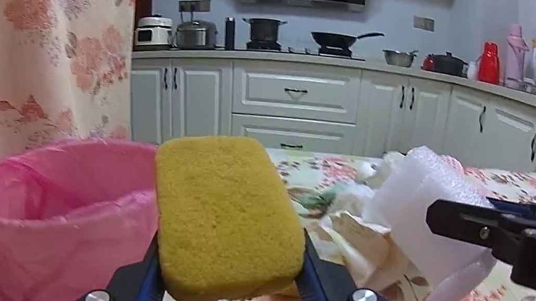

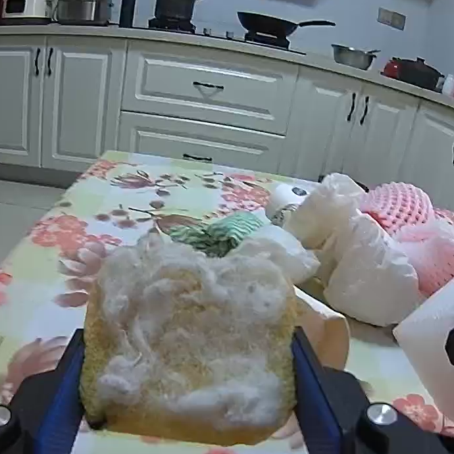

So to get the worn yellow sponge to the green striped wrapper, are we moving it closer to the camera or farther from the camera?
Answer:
farther
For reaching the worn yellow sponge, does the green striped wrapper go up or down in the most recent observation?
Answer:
down
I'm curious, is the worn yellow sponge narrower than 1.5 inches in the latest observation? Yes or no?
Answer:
no
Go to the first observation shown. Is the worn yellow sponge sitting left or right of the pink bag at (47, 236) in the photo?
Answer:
right
